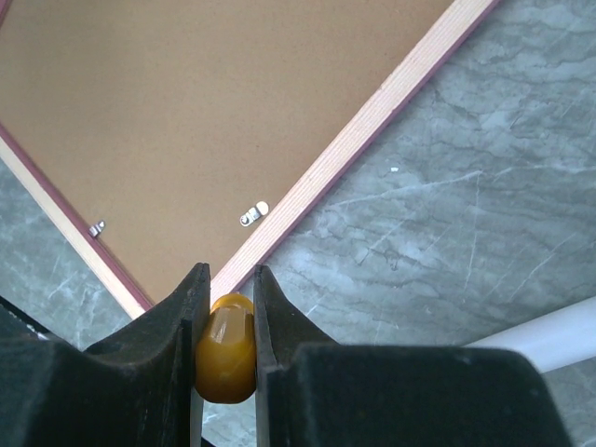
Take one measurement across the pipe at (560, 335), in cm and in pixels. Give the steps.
True size ≈ 2.6 cm
Endpoints: (552, 313), (570, 363)
Size in pixels = sqrt((570 - 552)^2 + (363 - 313)^2) = 53 px
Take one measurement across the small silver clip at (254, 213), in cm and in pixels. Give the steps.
True size ≈ 2.2 cm
Endpoints: (241, 224), (266, 205)
Size in pixels = sqrt((266 - 241)^2 + (224 - 205)^2) = 31 px
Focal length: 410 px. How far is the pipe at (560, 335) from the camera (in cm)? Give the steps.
Depth = focal length * true size / size in pixels = 410 * 2.6 / 53 = 20.1 cm
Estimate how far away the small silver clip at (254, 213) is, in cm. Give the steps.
Depth = focal length * true size / size in pixels = 410 * 2.2 / 31 = 29.1 cm
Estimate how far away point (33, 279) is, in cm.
39.4
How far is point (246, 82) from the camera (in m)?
0.27
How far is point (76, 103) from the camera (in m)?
0.34
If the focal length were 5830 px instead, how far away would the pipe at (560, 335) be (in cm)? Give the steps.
Depth = focal length * true size / size in pixels = 5830 * 2.6 / 53 = 286.0 cm
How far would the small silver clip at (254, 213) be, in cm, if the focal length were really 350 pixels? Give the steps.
Depth = focal length * true size / size in pixels = 350 * 2.2 / 31 = 24.8 cm
